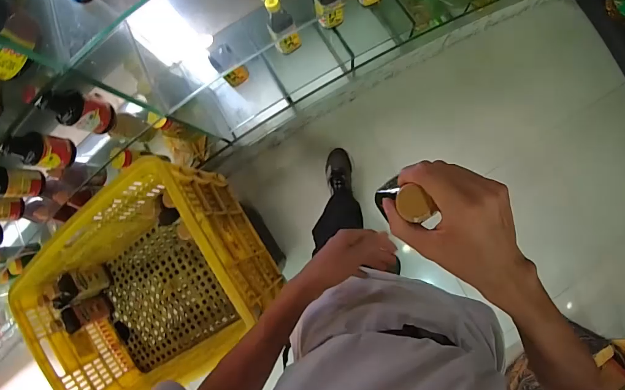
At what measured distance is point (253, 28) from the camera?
1.018 m

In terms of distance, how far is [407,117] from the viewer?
1.464 m

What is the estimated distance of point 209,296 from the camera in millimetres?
910

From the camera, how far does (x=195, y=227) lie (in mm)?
585

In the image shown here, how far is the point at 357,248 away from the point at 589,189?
1.288 m

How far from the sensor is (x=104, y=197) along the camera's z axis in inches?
25.21

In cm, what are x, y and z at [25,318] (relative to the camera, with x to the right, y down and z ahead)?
(-69.5, 27.2, 66.7)

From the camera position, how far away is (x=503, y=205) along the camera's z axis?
0.263 meters

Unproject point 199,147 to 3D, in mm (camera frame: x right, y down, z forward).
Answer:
(-356, -152, 1149)

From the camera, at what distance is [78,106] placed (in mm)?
581

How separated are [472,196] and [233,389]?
0.335 m

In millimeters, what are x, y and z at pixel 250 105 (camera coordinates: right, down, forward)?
(-209, -301, 1229)

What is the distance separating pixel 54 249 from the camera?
66.0 centimetres

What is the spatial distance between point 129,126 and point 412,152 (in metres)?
1.045

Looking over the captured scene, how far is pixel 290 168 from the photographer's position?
4.933 feet

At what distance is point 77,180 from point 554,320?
1.003m
